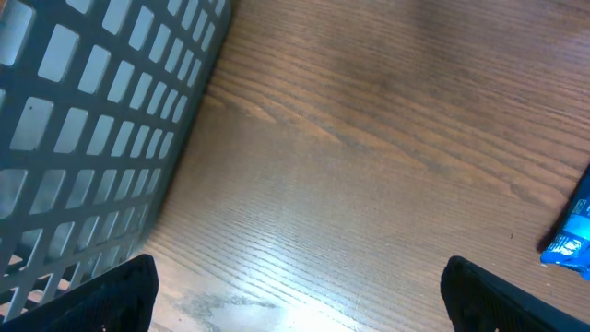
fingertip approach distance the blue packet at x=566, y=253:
13.5cm
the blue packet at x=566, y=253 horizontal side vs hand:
right
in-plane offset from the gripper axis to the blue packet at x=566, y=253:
right by 24.2cm and down by 11.4cm
